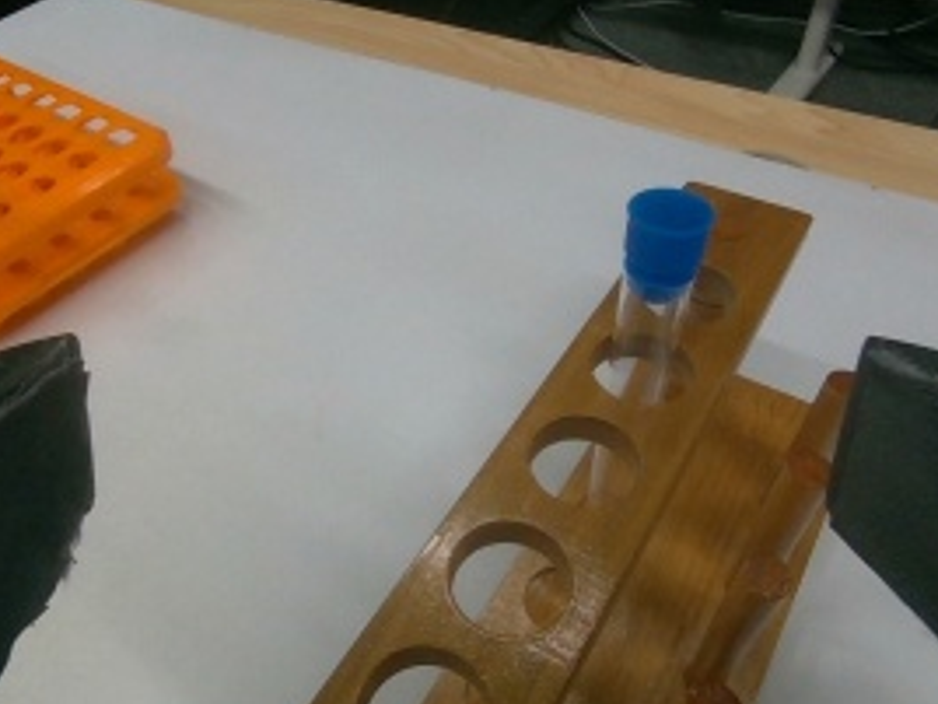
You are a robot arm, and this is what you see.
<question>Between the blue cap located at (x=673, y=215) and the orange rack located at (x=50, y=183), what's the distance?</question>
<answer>27.7 cm.</answer>
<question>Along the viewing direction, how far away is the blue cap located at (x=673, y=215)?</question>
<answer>14.8 cm.</answer>
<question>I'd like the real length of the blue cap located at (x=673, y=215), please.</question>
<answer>2.2 cm.</answer>
